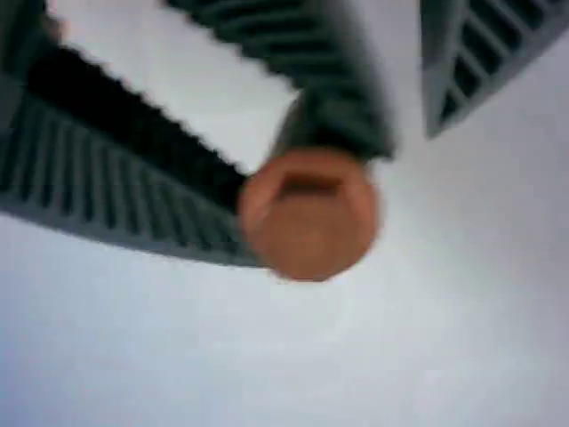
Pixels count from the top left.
Quick one: depth of pixel <397, 68>?

Approx. 281mm

Please give distance of pixel <406, 129> from pixel <379, 251>.

Approx. 87mm

Which lies at a shorter distance from the camera: pixel <76, 349> or pixel <379, 251>?

Pixel <76, 349>

Need depth of pixel <184, 66> from the camera.

Approx. 245mm

